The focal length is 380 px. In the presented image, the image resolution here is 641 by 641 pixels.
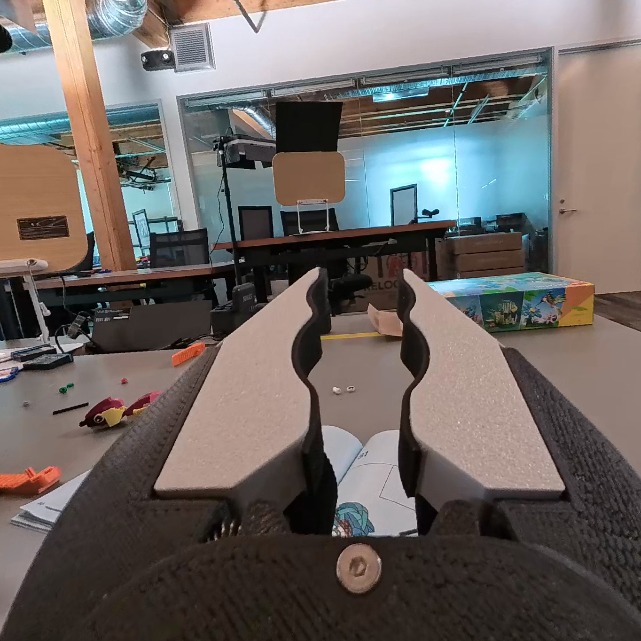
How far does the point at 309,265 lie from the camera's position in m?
2.70

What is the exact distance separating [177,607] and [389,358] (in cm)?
45.4

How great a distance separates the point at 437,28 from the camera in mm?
3365

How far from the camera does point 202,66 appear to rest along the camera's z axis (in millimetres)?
3833

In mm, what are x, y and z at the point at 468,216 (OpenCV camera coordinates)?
(1576, -1096, 3770)

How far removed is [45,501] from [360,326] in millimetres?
493

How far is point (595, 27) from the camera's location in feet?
10.19

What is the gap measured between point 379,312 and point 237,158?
4.772 feet

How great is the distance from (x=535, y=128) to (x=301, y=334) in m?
4.47

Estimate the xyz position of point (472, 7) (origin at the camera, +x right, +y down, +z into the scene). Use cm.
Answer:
(144.0, -292.5, 326.6)

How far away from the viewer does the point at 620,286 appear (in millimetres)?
3605

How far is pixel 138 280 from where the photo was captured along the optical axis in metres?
2.13

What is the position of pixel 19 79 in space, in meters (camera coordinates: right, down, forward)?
(-3.060, -2.514, 4.221)

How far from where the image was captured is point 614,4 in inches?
119.52

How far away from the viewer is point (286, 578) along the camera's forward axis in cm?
5.1

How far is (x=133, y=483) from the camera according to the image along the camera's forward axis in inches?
2.75
